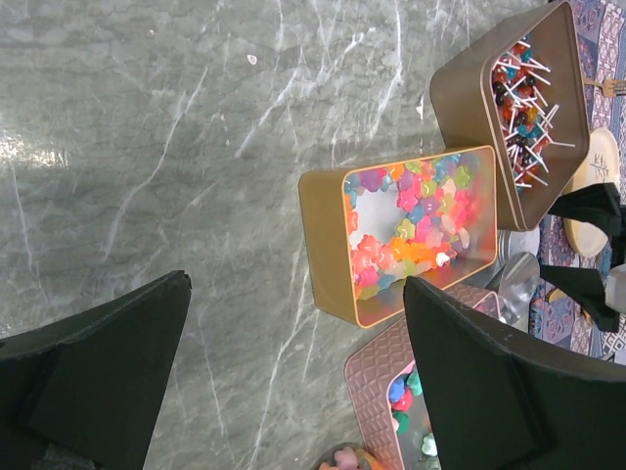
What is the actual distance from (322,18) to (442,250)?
23.0cm

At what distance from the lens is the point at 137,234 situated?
0.742 ft

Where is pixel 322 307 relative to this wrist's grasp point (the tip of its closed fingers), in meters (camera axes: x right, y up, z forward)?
(0.014, -0.038, 0.156)

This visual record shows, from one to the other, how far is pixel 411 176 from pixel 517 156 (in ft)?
0.63

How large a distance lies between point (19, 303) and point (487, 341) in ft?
0.72

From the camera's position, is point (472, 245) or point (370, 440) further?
point (472, 245)

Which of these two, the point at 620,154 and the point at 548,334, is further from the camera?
the point at 620,154

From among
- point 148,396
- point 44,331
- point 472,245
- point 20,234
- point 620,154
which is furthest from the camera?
point 620,154

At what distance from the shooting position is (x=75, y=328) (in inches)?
3.48

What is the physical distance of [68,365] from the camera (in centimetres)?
7.7

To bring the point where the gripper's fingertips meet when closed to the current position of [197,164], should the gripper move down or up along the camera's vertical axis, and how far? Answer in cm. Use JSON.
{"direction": "up", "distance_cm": 6.4}

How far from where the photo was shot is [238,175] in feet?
0.85

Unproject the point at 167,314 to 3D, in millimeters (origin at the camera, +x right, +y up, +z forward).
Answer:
(-48, -26, 127)

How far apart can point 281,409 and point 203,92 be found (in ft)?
0.79

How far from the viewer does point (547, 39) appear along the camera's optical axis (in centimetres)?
42.4

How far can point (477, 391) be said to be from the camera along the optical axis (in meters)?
0.09

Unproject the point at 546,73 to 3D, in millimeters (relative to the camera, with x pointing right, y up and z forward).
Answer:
(276, 192, 445)

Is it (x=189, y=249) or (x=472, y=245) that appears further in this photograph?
(x=472, y=245)

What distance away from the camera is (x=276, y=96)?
0.886 ft

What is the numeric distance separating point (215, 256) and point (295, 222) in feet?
0.22

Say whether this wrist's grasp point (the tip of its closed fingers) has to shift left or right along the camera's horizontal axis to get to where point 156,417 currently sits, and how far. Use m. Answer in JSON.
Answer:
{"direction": "left", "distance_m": 0.044}

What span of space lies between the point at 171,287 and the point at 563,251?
636 millimetres

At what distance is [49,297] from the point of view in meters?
0.20

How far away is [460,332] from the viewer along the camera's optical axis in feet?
0.31

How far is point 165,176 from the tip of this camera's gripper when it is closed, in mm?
129

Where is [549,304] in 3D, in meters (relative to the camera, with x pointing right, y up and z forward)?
(0.362, -0.101, 0.577)

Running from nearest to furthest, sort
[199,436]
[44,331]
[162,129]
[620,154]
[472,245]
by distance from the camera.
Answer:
1. [44,331]
2. [162,129]
3. [199,436]
4. [472,245]
5. [620,154]
